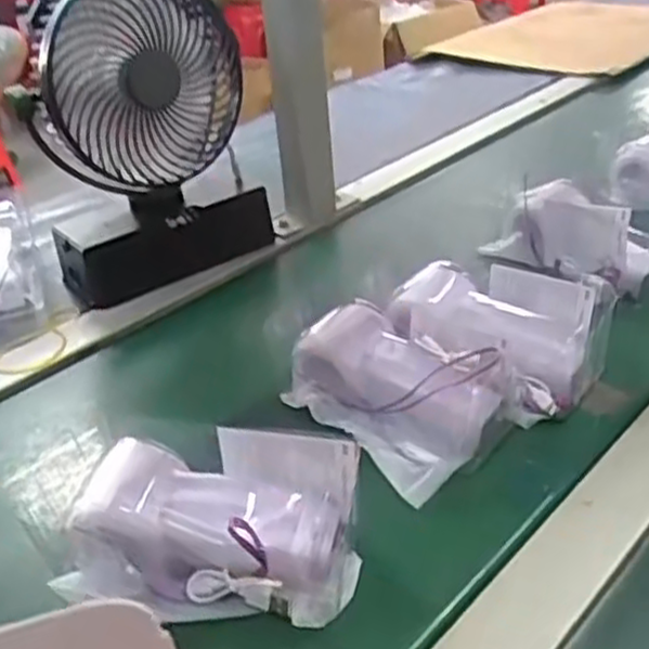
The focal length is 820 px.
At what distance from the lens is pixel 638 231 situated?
2.298ft

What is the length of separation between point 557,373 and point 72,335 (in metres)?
0.412

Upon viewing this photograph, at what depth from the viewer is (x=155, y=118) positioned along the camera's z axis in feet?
2.411

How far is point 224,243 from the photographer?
0.807 metres

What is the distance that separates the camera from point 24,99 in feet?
2.325

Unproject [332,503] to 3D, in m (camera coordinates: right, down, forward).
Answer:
(0.005, 0.104, 0.476)

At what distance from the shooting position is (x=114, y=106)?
28.54 inches

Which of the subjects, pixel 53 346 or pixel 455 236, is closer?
pixel 53 346

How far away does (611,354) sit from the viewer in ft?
2.365

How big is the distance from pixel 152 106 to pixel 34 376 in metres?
0.253

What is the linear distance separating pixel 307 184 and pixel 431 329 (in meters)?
0.339

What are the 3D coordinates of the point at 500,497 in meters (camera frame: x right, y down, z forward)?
(0.111, 0.109, 0.511)

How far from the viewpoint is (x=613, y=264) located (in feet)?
2.265

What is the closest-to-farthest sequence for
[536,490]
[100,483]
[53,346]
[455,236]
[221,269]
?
[100,483] < [536,490] < [53,346] < [221,269] < [455,236]

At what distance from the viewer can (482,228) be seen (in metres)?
0.894

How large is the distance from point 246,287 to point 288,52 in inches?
9.00

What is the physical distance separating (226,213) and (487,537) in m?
0.430

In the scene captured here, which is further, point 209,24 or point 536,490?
point 209,24

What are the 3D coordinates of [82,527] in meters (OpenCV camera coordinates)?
(-0.134, 0.112, 0.460)

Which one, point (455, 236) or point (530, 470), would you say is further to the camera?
point (455, 236)

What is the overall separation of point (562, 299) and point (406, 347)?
12.1 centimetres

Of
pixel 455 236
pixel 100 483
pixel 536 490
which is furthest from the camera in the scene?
pixel 455 236

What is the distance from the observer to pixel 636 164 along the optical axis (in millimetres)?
824
